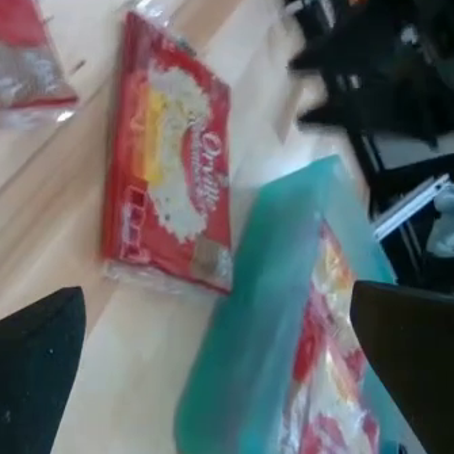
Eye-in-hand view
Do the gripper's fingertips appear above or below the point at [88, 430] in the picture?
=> above
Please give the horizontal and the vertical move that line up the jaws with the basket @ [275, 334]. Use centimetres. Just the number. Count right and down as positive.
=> 4.7, 9.1
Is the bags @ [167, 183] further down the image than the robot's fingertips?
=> no
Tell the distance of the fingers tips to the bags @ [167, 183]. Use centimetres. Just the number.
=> 16.0
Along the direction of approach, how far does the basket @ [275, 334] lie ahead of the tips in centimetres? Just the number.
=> 12.4
